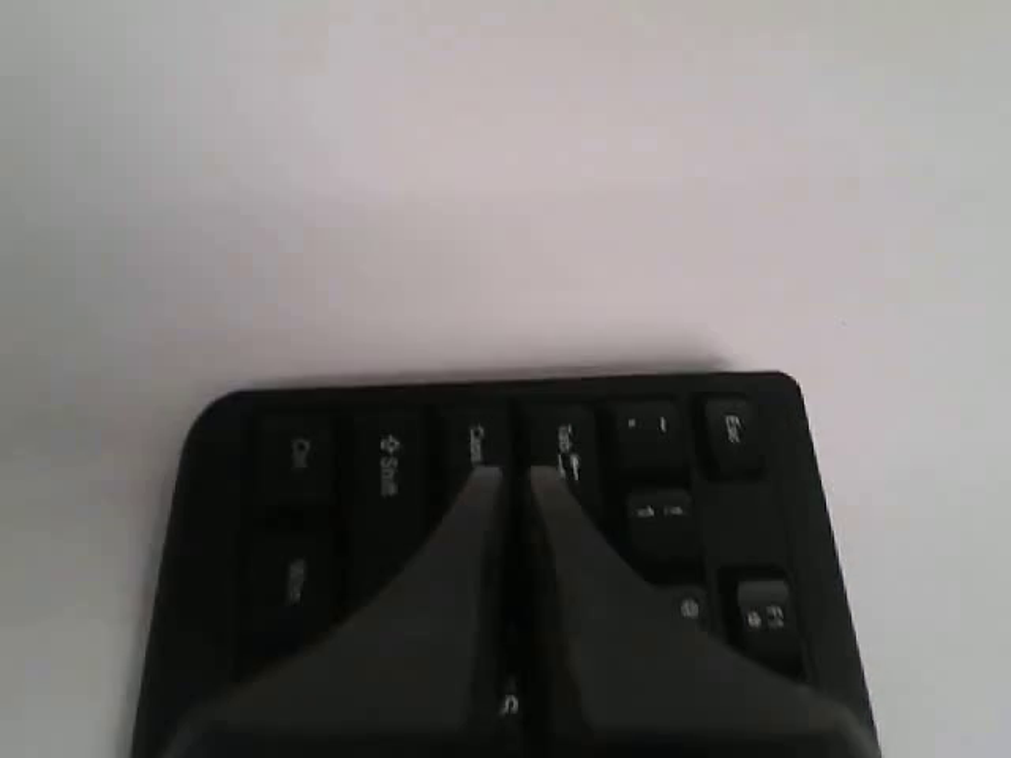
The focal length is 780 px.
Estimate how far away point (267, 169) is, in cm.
21.0
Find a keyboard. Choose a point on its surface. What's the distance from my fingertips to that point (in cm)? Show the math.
Where the fingertips would meet: pixel (514, 565), depth ~ 12.0 cm
Keyboard: pixel (313, 493), depth ~ 16.1 cm
Ahead = object depth - fingertip depth = 16.1 - 12.0 = 4.1 cm
Right of the fingertips ~ -4.1 cm
Down from the fingertips ~ -0.3 cm
Straight-line distance = sqrt(ahead**2 + right**2 + down**2) = sqrt(4.1**2 + (-4.1)**2 + (-0.3)**2) = 5.8 cm
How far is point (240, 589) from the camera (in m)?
0.15
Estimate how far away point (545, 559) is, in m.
0.09
